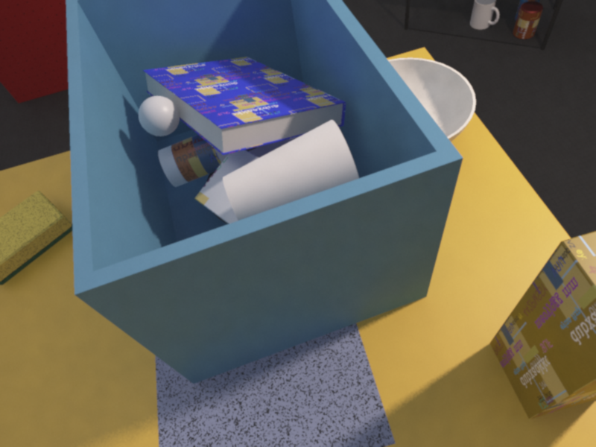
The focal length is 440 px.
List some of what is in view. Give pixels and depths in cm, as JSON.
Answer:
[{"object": "cup", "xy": [291, 172], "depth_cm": 33.2}, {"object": "ball", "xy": [159, 115], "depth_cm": 42.7}, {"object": "book", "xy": [243, 102], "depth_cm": 42.7}]

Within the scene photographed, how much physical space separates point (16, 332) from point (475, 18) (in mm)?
1790

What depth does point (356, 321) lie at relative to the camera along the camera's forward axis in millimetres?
458

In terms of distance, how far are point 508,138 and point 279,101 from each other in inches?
46.56

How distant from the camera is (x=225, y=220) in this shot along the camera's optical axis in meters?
0.408

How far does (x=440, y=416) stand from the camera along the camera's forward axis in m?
0.402

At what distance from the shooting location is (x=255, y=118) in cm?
39.2

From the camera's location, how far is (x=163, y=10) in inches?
20.11

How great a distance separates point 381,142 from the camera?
398 millimetres

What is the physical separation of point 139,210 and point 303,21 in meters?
0.297

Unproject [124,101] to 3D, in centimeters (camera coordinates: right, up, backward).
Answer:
(-21.1, 14.9, -53.3)

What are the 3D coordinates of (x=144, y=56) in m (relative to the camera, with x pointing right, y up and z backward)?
(-0.193, 0.208, -0.547)

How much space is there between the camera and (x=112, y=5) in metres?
0.490

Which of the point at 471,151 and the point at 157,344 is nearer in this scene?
the point at 157,344

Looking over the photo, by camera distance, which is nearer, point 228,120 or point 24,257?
point 228,120

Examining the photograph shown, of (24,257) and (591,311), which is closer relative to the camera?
(591,311)

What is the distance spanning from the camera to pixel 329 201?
28.0cm

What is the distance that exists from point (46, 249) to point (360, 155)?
16.53 inches
